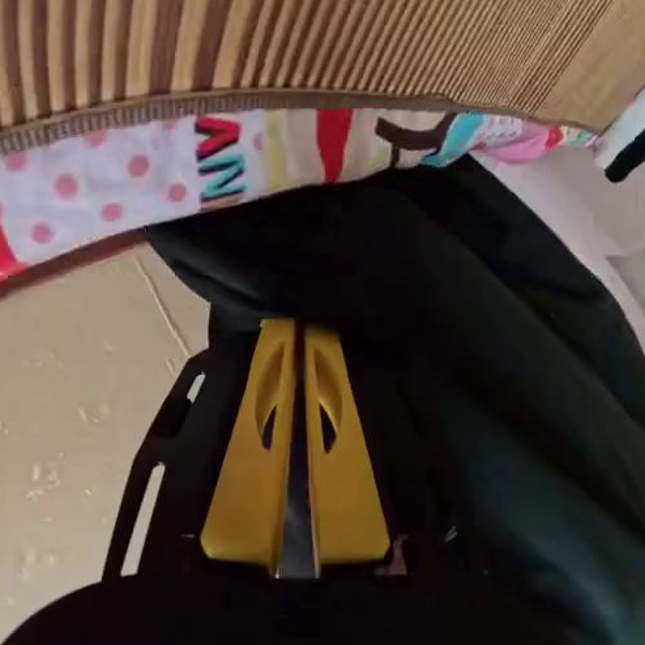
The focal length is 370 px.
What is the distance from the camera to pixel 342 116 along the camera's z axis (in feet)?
0.34

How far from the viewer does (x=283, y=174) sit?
105 mm

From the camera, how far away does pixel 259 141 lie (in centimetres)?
9.1

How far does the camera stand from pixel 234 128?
84 mm

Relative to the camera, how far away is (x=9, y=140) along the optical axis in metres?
0.05

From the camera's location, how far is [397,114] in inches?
4.60

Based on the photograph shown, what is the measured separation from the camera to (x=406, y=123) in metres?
0.12

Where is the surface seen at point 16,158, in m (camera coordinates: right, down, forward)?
(-0.062, -0.034, 0.054)

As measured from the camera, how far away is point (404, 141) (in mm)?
130

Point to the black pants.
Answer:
(485,396)
